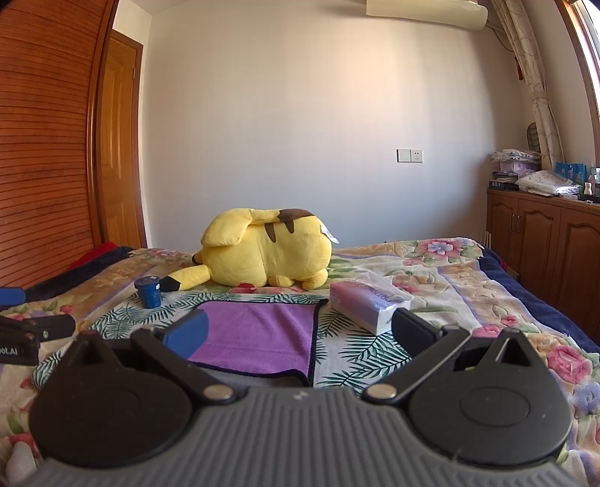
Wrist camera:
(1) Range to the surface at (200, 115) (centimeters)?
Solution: about 169.7 cm
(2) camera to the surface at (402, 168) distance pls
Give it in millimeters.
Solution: about 1637 mm
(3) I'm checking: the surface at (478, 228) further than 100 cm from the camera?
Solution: yes
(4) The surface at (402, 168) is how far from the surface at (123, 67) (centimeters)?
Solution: about 216.3 cm
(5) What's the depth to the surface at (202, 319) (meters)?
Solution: about 0.118 m
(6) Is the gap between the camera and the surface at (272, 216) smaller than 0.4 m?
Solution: no
